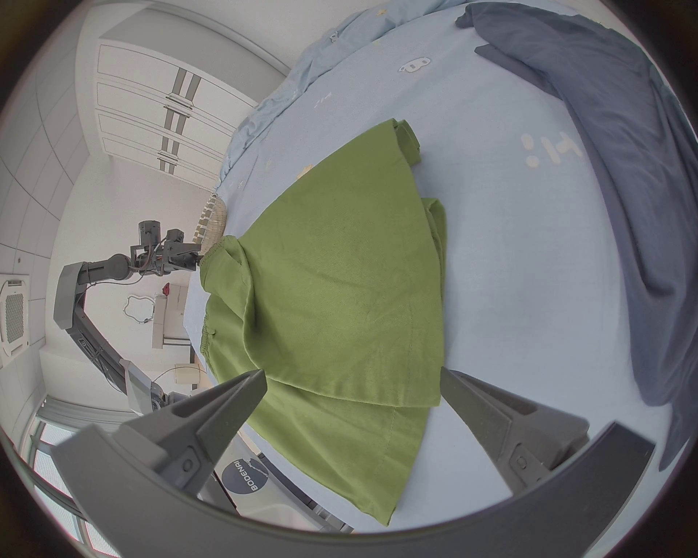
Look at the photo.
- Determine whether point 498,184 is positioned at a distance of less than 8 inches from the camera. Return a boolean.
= True
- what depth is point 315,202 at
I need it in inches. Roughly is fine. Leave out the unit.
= 7
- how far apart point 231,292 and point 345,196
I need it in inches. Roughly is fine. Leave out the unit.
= 9
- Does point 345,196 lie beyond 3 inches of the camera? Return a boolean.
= True
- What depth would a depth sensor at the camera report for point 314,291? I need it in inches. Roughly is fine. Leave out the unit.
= 7
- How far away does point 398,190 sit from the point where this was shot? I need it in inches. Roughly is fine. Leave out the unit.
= 5
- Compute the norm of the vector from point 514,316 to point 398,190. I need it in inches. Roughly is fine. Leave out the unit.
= 4
